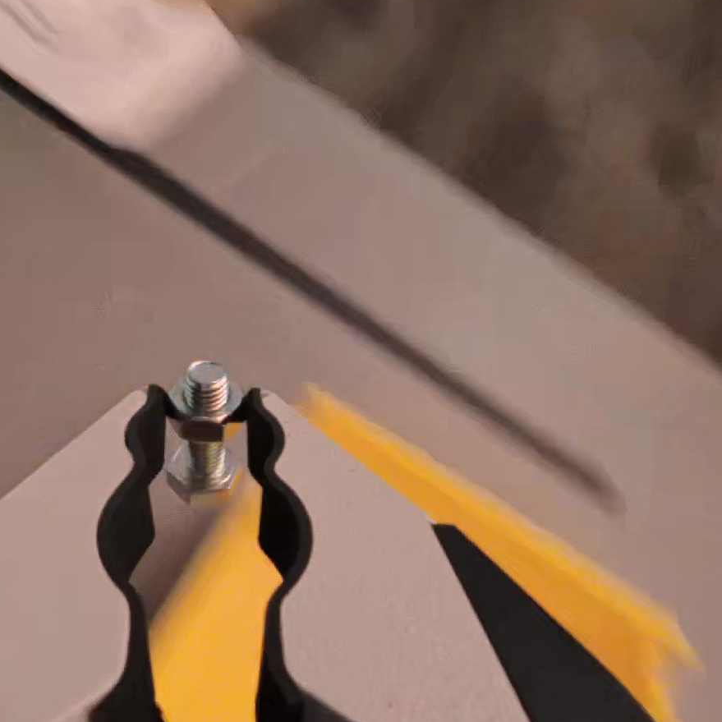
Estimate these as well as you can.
**Question:** The silver bolt @ [202, 442] or pixel [498, 529], which one's closer?
A. pixel [498, 529]
B. the silver bolt @ [202, 442]
**Answer:** B

**Question:** Depth reading at pixel [696, 612]?
A. 49.1 cm
B. 234.1 cm
C. 107.2 cm
**Answer:** A

**Question:** Need depth of pixel [295, 520] from the camera.
A. 9.4 cm
B. 6.0 cm
**Answer:** A

**Question:** how far away is pixel [682, 209] from the camera in this shot
A. 205.6 cm
B. 85.4 cm
C. 132.5 cm
D. 55.1 cm
**Answer:** A

